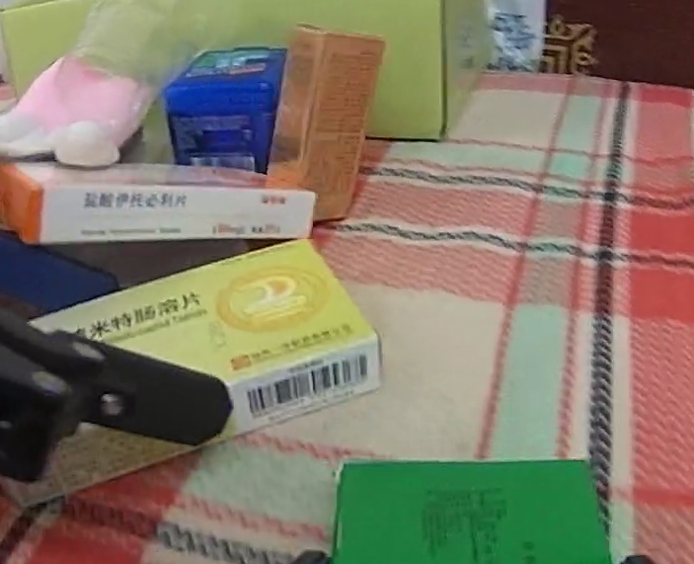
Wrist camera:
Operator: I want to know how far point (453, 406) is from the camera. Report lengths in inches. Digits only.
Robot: 8.4
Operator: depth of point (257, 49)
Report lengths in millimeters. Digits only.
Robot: 348
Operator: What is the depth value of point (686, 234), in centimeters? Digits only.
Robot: 28.8
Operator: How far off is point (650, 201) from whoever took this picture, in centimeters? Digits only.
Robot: 31.3
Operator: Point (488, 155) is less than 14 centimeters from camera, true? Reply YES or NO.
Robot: NO
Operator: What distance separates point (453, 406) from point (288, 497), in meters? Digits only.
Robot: 0.057
